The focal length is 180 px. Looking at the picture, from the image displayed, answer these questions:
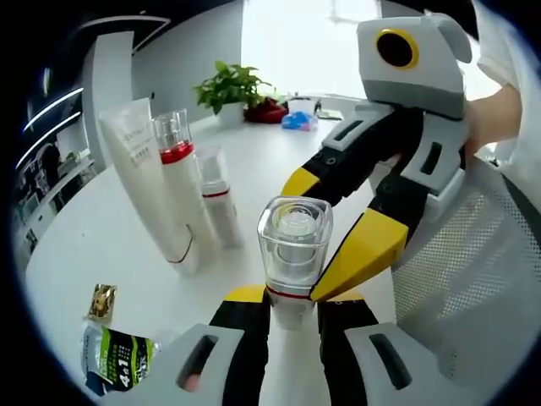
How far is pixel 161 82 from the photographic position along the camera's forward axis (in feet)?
5.567

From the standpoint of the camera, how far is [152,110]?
195.0cm

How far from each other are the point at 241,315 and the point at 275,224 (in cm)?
4.6

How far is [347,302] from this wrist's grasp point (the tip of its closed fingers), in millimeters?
56

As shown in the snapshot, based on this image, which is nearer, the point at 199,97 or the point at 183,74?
the point at 199,97

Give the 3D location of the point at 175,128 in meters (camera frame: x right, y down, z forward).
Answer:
(-0.107, -0.077, 0.134)

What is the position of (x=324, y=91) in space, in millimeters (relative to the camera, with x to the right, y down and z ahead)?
(440, -1394, 1783)

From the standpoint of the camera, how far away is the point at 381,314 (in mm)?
138

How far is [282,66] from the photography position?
163.4 centimetres

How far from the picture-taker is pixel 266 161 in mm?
429

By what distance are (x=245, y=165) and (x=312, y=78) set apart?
1964mm

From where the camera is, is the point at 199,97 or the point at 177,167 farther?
the point at 199,97

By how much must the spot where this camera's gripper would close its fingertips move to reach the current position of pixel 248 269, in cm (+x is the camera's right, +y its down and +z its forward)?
(-4.1, 1.8, 6.5)

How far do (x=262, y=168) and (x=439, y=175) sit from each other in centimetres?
36.6

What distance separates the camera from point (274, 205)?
7.8 cm

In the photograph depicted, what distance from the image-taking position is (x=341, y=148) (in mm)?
100

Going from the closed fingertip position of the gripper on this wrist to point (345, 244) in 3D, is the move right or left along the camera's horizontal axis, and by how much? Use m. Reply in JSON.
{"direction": "right", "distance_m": 0.026}

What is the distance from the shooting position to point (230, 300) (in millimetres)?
81

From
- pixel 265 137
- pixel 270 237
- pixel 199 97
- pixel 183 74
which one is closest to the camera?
pixel 270 237

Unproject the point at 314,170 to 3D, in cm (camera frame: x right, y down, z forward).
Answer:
(1.5, -2.2, 10.0)

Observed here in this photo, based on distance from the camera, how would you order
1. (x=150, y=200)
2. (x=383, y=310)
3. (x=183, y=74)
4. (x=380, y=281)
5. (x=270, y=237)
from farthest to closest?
(x=183, y=74), (x=380, y=281), (x=383, y=310), (x=150, y=200), (x=270, y=237)

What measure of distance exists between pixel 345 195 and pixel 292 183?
34 mm

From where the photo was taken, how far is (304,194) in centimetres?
9.4

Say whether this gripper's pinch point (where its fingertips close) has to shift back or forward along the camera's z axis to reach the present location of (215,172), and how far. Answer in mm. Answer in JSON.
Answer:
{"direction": "forward", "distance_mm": 26}

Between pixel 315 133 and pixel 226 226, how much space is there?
1.994ft

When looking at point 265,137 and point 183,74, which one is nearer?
point 265,137

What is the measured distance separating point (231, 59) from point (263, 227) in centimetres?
252.5
